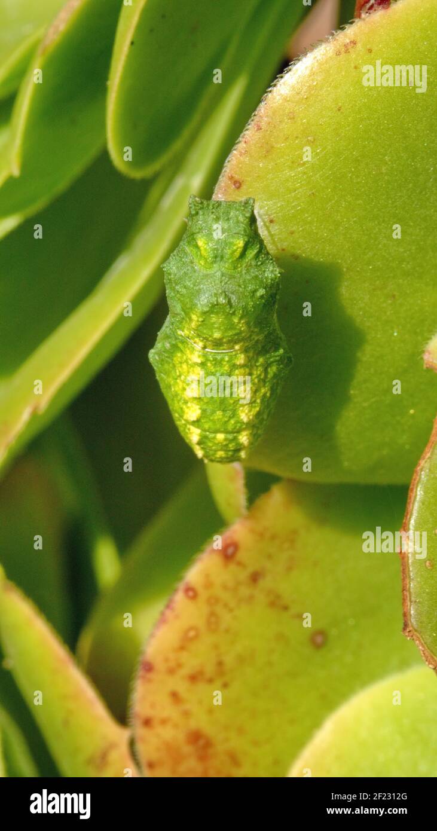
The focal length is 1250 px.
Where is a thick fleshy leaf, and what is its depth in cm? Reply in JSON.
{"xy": [272, 635], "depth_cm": 14.2}
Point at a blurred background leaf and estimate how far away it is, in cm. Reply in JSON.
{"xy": [146, 590], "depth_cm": 15.5}
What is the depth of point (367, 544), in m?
0.142
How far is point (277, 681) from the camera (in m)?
0.143
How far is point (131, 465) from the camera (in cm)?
16.9
